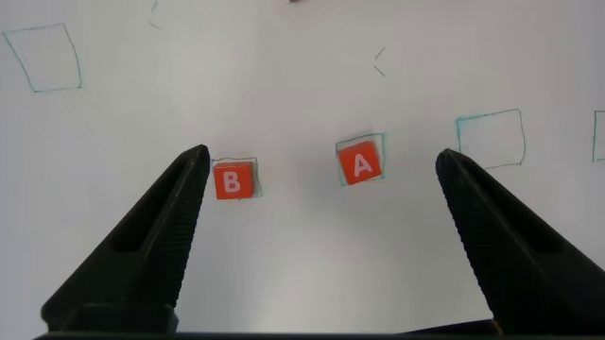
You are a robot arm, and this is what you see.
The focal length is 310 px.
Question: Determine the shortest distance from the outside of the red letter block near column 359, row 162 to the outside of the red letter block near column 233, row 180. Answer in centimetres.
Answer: 7.3 centimeters

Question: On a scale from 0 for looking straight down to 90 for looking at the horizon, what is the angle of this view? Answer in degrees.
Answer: 13°

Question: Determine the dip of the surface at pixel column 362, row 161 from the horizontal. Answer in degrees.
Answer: 1°

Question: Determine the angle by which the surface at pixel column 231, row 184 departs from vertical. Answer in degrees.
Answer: 89°

